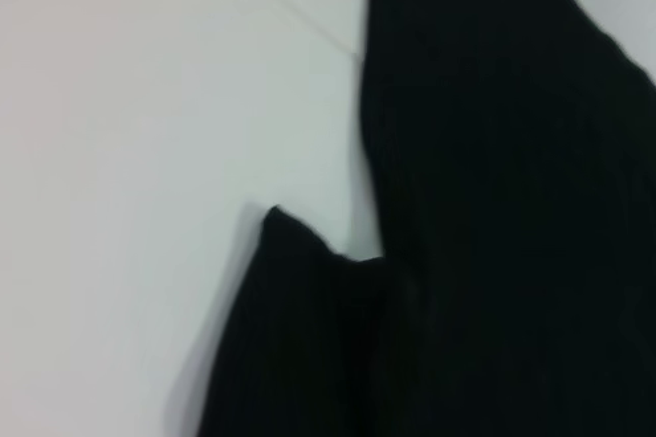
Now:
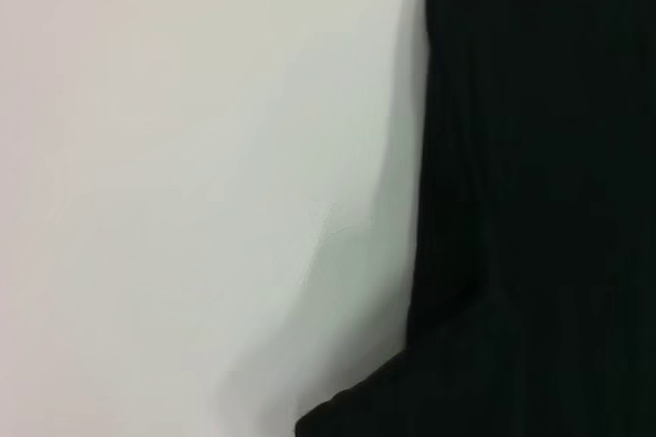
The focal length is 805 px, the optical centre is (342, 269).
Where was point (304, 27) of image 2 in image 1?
[290, 148]
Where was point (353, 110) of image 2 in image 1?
[334, 206]
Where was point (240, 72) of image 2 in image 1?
[254, 184]
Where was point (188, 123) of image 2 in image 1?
[228, 225]
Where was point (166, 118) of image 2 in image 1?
[212, 222]
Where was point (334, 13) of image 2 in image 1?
[309, 136]
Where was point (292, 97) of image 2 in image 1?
[292, 200]
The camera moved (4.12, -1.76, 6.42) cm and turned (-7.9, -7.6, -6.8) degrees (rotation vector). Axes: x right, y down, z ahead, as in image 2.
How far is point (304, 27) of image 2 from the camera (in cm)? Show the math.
In image 1: (290, 148)
Lens distortion: small
With the camera's turn undone = (290, 148) rotated by (7.9, 7.6, 6.8) degrees = (419, 32)
Disparity in x = 419 - 304 = 115 px
Pixels from centre = 419 - 342 = 77 px
Depth = (focal length × move right - pixels from centre × move ahead) / disparity = (805 × 4.12 - 77 × 6.42) / 115 = (3316.6 - 494.34) / 115 = 2822.26 / 115 = 24.5 cm
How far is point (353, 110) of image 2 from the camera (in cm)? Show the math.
In image 1: (334, 206)
Lens distortion: small
With the camera's turn undone = (334, 206) rotated by (7.9, 7.6, 6.8) degrees = (457, 97)
Disparity in x = 457 - 353 = 104 px
Pixels from centre = 457 - 342 = 115 px
Depth = (focal length × move right - pixels from centre × move ahead) / disparity = (805 × 4.12 - 115 × 6.42) / 104 = (3316.6 - 738.3) / 104 = 2578.3 / 104 = 24.8 cm
